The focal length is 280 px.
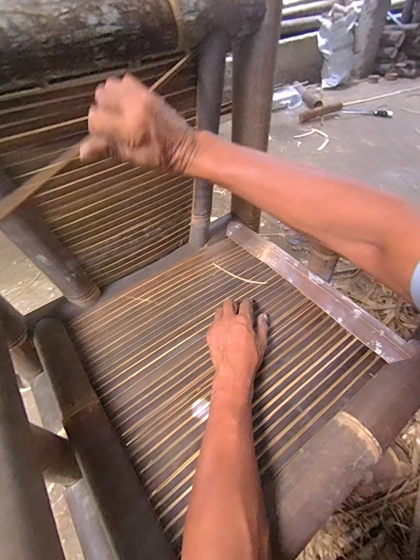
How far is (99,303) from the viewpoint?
53.8 cm

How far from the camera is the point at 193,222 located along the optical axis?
58.9 centimetres

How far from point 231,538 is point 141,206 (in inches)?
18.19

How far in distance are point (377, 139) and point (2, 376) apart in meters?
1.896

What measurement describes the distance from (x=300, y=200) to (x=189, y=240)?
0.353 metres

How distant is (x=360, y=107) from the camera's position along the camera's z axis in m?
1.768

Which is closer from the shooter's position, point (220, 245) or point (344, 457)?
point (344, 457)

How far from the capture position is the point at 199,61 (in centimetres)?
40.1

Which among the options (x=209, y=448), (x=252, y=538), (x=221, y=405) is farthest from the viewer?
(x=221, y=405)

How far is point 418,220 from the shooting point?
239mm

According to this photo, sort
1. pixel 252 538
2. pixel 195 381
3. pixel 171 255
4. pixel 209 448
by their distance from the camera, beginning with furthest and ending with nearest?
pixel 171 255, pixel 195 381, pixel 209 448, pixel 252 538

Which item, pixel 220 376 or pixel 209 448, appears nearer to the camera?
pixel 209 448

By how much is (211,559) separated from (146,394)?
215 millimetres

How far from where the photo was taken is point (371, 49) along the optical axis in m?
1.971

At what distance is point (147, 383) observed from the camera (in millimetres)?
430

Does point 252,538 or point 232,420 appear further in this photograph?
point 232,420

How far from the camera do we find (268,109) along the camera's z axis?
49.7cm

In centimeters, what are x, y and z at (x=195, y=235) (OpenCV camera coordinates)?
(-3.1, -9.8, 61.5)

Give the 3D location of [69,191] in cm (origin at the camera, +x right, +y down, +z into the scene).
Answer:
(-20.6, -12.9, 40.6)

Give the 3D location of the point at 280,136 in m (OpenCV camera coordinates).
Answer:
(0.420, -0.860, 1.660)

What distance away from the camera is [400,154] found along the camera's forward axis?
4.722 ft

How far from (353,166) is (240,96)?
1.185 metres

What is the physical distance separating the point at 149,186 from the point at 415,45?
2.601 meters
